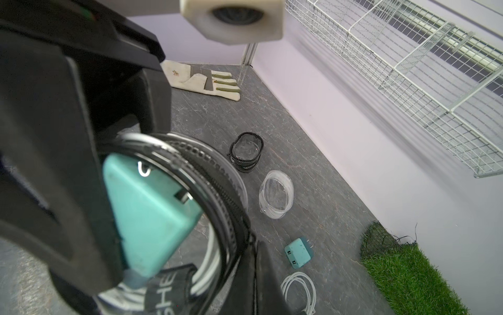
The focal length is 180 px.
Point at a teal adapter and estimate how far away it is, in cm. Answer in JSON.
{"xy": [299, 253], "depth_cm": 35.1}
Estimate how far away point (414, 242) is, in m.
0.470
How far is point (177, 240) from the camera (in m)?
0.064
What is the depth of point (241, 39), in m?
0.067
